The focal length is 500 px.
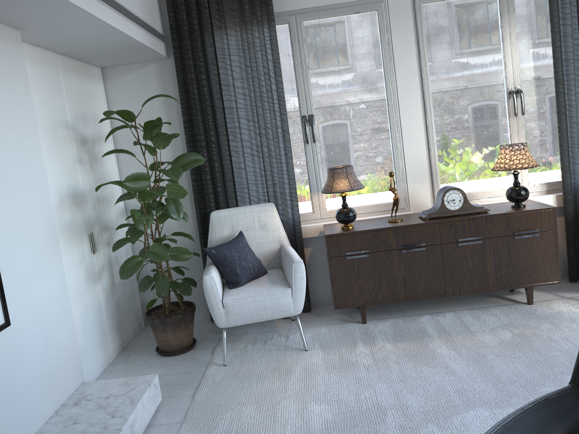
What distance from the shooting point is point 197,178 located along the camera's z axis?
347 cm

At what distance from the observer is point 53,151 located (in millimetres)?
2728

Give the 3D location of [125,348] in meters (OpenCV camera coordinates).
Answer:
(-1.09, 1.00, 3.32)

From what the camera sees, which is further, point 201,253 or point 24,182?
point 201,253

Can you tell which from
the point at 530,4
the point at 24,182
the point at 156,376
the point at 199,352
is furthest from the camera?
the point at 530,4

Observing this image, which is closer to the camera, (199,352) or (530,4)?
(199,352)

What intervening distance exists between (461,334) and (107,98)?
2789 millimetres

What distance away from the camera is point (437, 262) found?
121 inches

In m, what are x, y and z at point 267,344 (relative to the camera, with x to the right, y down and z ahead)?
(-0.13, 0.90, 3.04)

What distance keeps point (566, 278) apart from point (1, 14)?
3.72 meters

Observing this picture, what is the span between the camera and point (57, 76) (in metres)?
2.88

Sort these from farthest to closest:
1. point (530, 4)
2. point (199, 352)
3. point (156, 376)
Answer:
point (530, 4), point (199, 352), point (156, 376)

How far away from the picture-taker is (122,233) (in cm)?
353

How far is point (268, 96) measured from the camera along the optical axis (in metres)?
3.36

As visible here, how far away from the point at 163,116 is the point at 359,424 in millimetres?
2408

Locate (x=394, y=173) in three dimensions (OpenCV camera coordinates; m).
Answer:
(0.67, -0.15, 3.18)

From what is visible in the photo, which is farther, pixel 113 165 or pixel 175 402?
pixel 113 165

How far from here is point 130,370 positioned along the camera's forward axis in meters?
2.96

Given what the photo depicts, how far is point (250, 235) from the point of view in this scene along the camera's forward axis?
3304 mm

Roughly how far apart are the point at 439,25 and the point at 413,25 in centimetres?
19

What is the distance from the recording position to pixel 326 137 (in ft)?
11.6

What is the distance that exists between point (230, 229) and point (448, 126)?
1.66 meters

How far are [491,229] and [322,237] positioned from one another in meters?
1.14
